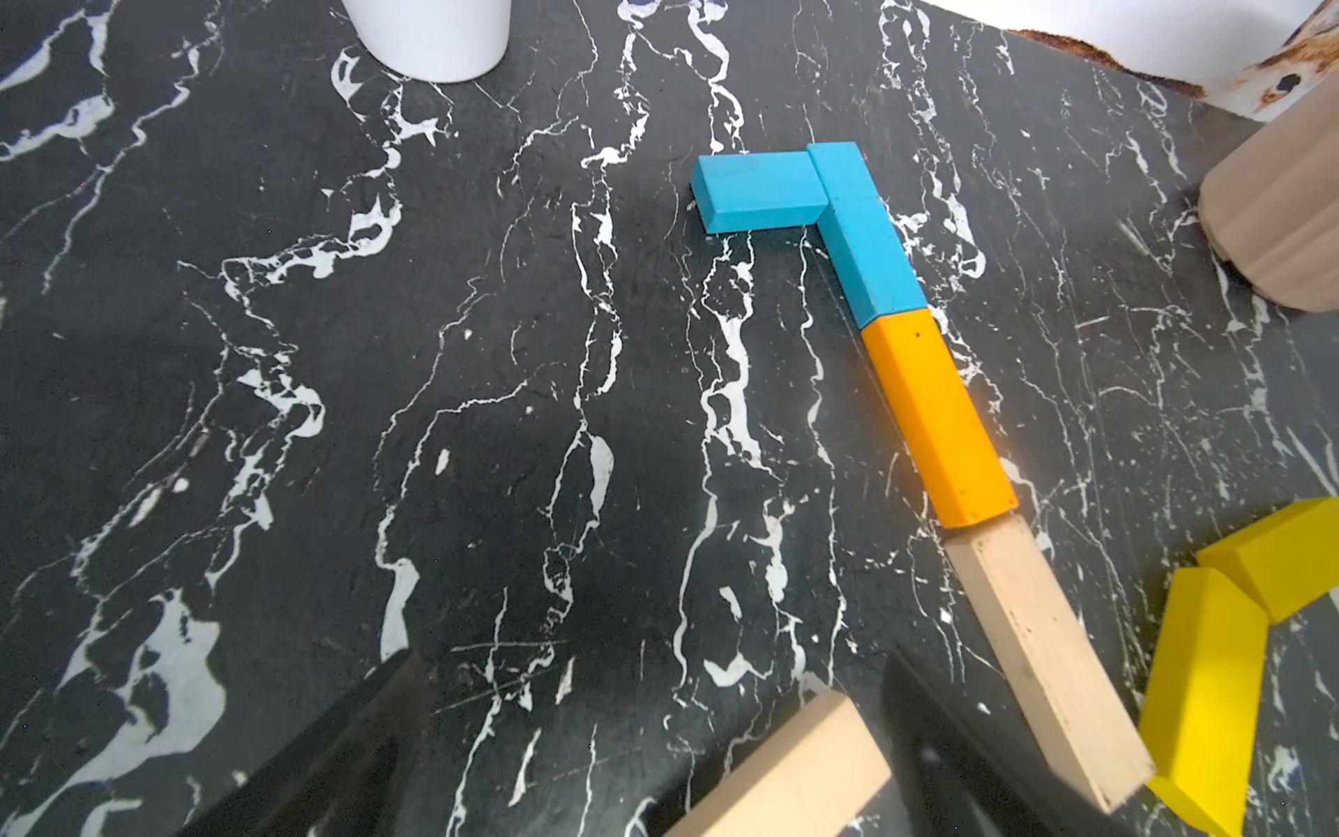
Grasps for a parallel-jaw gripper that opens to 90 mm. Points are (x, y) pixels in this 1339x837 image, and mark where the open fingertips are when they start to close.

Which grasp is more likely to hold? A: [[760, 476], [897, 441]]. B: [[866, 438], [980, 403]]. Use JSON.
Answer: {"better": "B", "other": "misses"}

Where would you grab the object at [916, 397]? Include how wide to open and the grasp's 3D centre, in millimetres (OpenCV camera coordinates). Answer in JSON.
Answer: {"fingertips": [[850, 386], [955, 352]], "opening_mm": 62, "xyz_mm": [111, -16, 210]}

